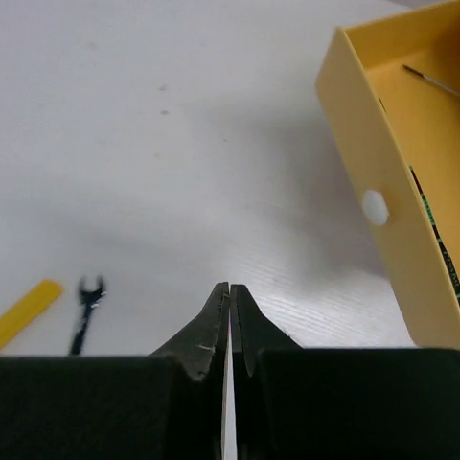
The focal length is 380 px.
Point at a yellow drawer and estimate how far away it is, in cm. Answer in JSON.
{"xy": [417, 138], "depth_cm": 24.7}
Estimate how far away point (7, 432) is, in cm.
3.0
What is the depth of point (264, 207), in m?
0.392
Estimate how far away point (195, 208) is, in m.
0.387
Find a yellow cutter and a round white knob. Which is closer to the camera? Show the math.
Yellow cutter: pixel (34, 304), depth ~ 36.1 cm
Round white knob: pixel (373, 203), depth ~ 22.4 cm
Comparison: 22.4 < 36.1
Answer: round white knob
